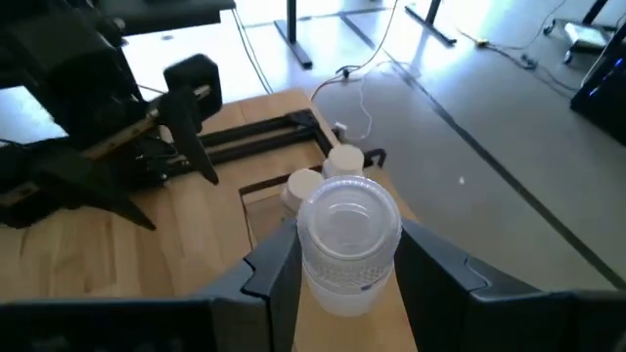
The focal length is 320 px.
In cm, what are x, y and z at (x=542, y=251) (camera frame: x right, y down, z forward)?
(108.9, 36.7, 152.5)

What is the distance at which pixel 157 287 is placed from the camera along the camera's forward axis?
47.1 centimetres

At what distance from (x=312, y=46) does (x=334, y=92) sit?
2.052ft

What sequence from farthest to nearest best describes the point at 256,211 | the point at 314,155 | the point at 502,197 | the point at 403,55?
the point at 403,55 → the point at 502,197 → the point at 314,155 → the point at 256,211

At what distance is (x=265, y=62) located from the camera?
2.394 metres

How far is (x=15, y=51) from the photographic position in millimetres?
207

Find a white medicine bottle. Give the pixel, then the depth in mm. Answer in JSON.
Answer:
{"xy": [348, 240], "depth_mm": 93}

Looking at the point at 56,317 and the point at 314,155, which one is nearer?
the point at 56,317

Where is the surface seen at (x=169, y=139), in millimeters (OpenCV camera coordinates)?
(-311, -77, 659)

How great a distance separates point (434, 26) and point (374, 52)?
82.3cm

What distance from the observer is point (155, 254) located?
1.649 feet

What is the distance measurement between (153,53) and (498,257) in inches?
102.54

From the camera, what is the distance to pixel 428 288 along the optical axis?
0.075m

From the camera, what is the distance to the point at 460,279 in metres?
0.064

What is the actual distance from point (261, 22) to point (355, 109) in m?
1.358

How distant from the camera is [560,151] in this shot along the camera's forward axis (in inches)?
79.22

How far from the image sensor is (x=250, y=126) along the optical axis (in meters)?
0.688

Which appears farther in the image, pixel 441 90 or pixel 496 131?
pixel 441 90
